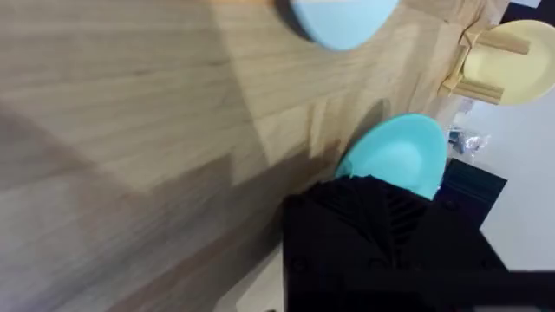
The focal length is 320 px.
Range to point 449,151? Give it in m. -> 2.209 meters
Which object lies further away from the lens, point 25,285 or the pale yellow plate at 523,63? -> the pale yellow plate at 523,63
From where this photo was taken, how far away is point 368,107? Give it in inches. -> 8.1 inches
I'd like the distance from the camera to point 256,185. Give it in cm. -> 12.6 centimeters
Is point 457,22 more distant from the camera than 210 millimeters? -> yep
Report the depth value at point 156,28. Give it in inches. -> 2.5 inches
